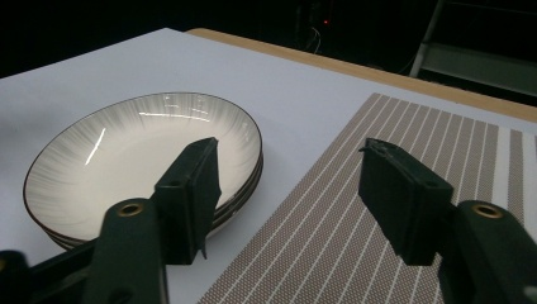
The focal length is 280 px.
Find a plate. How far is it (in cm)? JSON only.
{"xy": [101, 165], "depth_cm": 25.8}
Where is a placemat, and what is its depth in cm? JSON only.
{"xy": [318, 257], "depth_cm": 20.1}
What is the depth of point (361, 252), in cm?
20.3
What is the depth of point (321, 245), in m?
0.21
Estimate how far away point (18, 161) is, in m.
0.28
